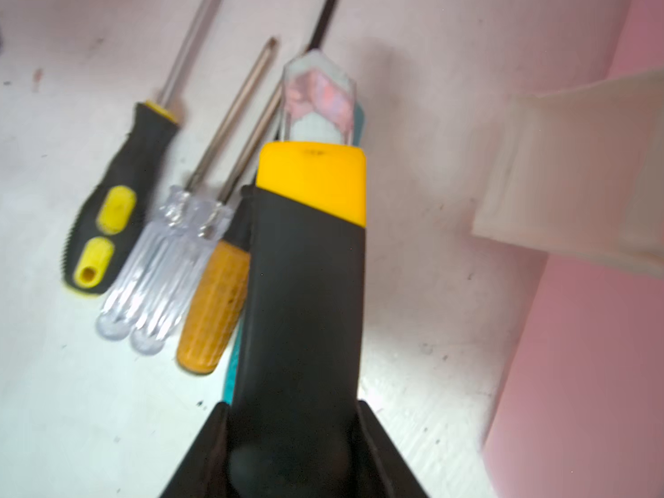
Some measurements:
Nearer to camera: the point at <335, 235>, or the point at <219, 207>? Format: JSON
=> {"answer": "point at <335, 235>"}
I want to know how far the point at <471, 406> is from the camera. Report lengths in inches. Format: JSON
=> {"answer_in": 5.8}
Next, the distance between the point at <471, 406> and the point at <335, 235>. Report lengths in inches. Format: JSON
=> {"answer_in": 4.6}
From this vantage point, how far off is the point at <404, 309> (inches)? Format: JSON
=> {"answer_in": 5.6}
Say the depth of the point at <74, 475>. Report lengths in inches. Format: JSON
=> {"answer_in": 5.9}
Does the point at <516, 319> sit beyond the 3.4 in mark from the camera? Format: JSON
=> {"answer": true}
